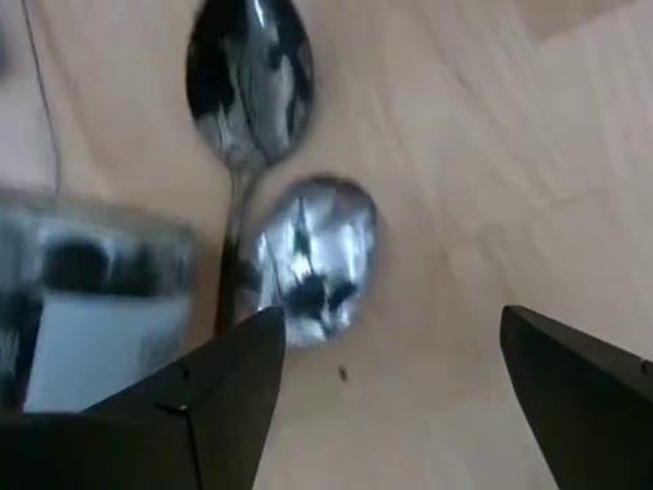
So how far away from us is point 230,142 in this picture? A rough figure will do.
14 centimeters
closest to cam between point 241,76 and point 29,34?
point 241,76
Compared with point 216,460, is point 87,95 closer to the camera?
no
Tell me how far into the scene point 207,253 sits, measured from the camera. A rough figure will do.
15 centimeters
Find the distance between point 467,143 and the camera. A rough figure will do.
13 centimeters
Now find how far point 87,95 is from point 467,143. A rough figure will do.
13 centimeters
